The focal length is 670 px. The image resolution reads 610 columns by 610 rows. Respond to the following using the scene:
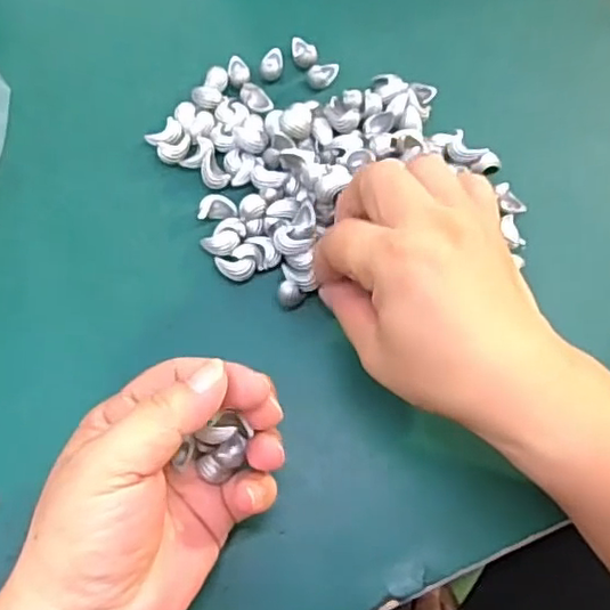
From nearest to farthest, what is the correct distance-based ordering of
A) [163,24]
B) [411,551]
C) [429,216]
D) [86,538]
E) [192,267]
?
[86,538] < [429,216] < [411,551] < [192,267] < [163,24]

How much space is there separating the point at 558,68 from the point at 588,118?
0.035 meters

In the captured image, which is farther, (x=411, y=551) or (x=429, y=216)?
(x=411, y=551)

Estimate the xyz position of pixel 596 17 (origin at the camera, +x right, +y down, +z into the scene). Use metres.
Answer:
(0.173, -0.171, 0.415)

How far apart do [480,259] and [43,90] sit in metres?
0.256

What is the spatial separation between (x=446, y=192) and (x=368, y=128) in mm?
98

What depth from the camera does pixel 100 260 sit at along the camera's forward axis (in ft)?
1.100

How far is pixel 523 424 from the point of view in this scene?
0.255m

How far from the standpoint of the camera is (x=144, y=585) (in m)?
0.234

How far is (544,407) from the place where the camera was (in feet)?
0.841

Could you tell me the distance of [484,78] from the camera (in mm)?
396

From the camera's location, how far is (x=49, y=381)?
12.33 inches

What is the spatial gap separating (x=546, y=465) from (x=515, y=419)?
2.1 cm

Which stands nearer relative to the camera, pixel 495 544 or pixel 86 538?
pixel 86 538

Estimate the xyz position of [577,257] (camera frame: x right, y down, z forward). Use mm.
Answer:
(141, -25, 361)

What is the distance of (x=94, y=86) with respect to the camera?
1.236 ft

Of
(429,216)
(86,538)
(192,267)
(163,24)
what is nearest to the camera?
(86,538)

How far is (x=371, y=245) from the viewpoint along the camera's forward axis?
266 mm

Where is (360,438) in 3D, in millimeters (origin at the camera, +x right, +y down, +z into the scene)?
(25, 63, 318)

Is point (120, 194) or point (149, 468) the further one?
point (120, 194)

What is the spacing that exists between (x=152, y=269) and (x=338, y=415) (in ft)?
0.385

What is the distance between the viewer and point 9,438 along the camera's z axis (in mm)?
302

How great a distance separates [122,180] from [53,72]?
82mm
